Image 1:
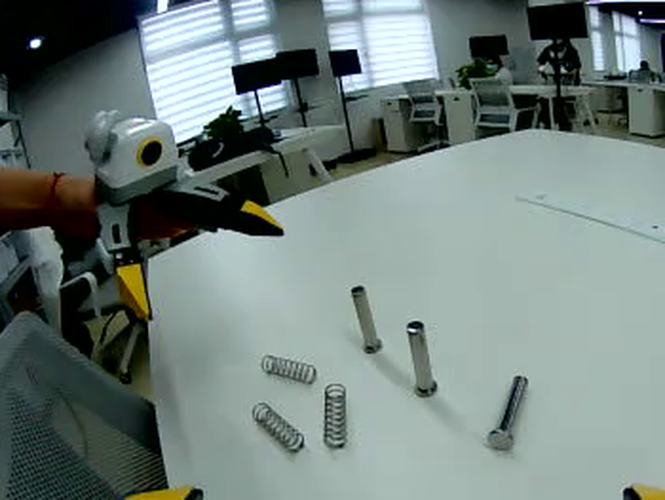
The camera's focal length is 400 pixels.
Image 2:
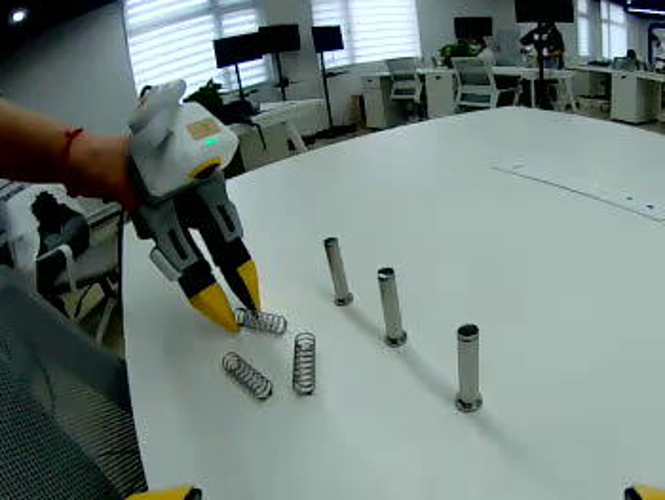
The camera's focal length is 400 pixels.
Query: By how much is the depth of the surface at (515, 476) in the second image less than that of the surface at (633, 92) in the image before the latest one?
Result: 381.4 cm.
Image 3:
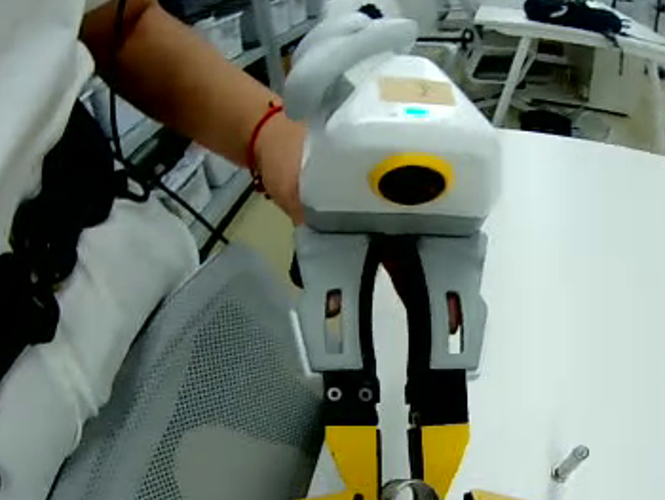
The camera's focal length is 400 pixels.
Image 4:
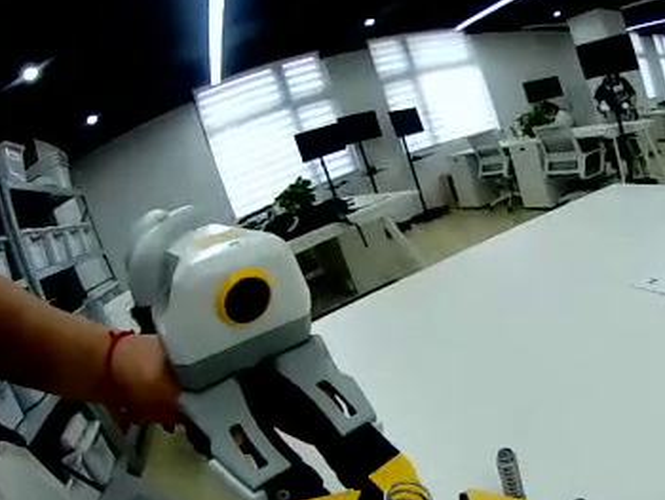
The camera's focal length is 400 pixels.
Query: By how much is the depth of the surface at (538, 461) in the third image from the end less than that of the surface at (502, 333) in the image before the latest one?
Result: 19.9 cm.
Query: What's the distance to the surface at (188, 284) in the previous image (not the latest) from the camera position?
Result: ~30.3 cm.
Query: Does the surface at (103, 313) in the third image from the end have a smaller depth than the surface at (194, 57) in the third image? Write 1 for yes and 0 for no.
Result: 0
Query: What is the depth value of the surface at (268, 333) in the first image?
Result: ~41.2 cm.
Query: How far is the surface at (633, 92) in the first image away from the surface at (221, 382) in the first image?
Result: ~590.5 cm.
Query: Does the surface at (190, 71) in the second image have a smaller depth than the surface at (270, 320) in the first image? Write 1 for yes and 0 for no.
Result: 0
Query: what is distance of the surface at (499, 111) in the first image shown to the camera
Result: ~342.8 cm.
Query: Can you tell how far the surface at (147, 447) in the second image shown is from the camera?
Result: ~24.5 cm.
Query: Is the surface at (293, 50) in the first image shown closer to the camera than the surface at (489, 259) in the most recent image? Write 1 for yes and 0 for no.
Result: 0
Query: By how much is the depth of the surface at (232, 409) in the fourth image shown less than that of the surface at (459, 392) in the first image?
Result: 9.0 cm.
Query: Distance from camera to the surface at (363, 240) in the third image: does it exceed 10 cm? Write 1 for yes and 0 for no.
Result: 1
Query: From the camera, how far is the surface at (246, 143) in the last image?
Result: ~461.8 cm.
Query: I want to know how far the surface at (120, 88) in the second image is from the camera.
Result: ~382.4 cm.
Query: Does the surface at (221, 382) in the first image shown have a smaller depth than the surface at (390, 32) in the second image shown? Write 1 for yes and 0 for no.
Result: 1
